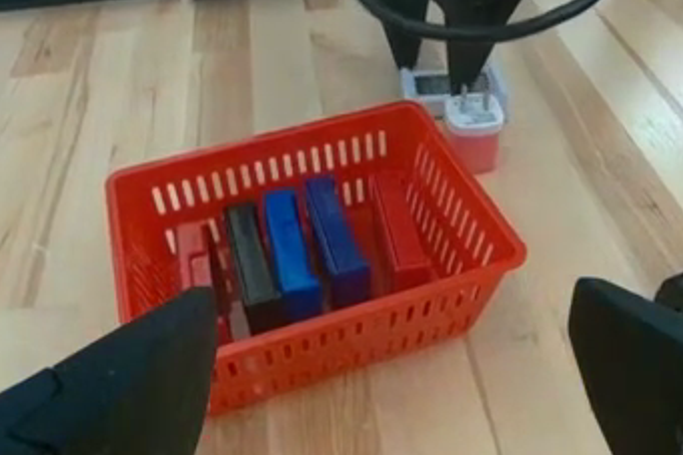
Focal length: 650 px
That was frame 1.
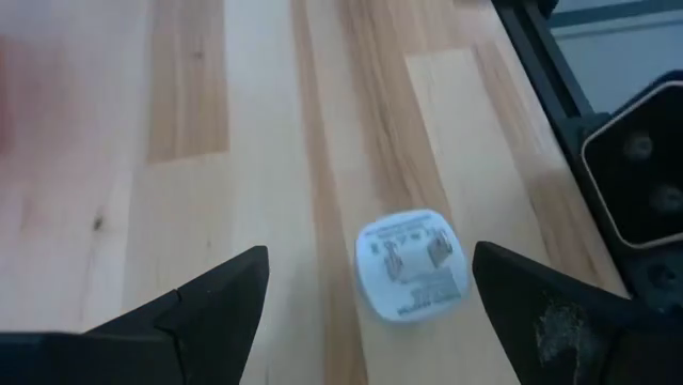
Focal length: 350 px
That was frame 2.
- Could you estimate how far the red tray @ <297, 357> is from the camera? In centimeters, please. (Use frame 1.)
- 24.7 centimeters
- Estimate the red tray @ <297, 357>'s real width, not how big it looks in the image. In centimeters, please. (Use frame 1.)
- 15.3 centimeters
